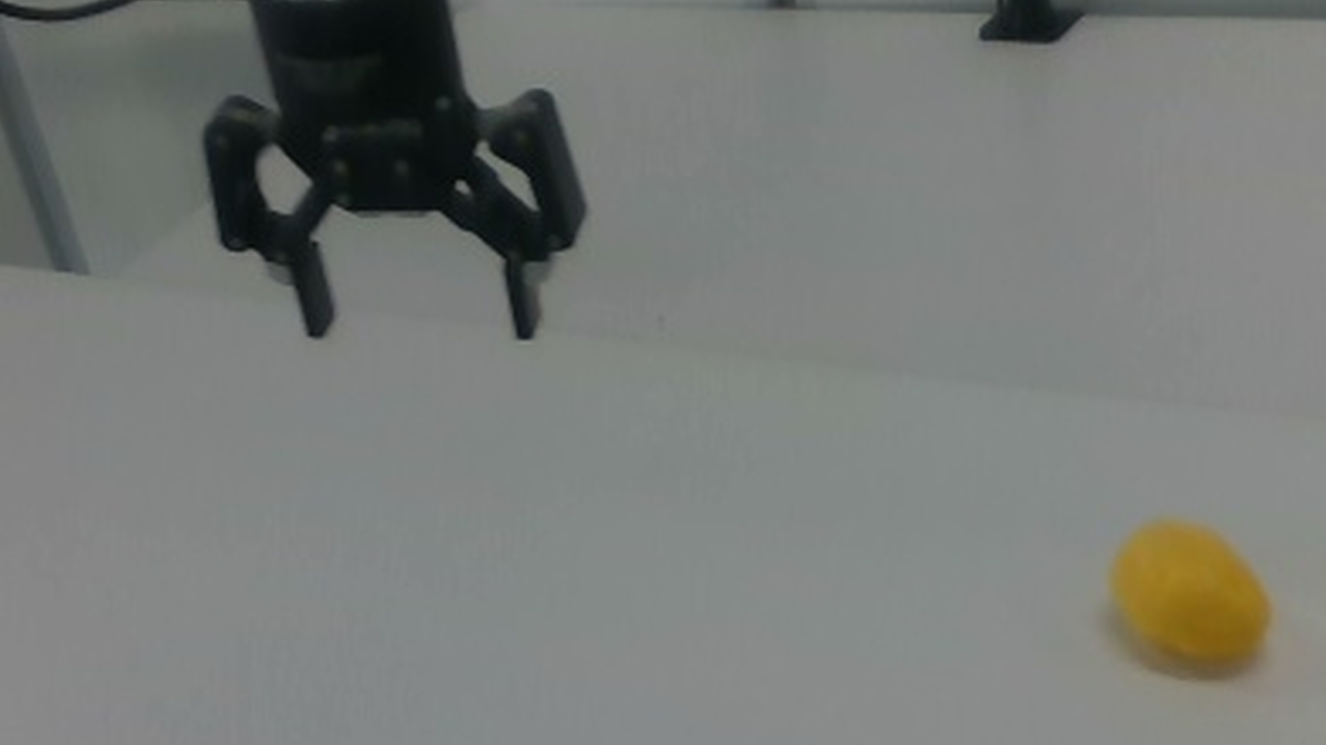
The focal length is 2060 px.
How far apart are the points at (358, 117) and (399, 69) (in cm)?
2.4
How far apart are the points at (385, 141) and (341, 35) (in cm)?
6.2
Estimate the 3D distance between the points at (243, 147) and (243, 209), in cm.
2.6
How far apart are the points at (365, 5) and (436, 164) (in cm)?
7.7
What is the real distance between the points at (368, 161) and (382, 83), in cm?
5.4
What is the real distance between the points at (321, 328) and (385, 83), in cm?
14.5
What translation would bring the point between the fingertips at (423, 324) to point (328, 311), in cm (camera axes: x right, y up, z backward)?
-4.2, 0.7, -1.2
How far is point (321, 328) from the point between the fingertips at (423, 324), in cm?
4.4
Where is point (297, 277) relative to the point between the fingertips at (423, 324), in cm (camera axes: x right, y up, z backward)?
-5.1, 1.9, 1.5
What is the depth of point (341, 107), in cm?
77.3
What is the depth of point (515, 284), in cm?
83.8
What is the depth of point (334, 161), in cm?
81.0
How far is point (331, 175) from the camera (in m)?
0.814
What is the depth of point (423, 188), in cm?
81.2
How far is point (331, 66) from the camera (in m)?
0.764
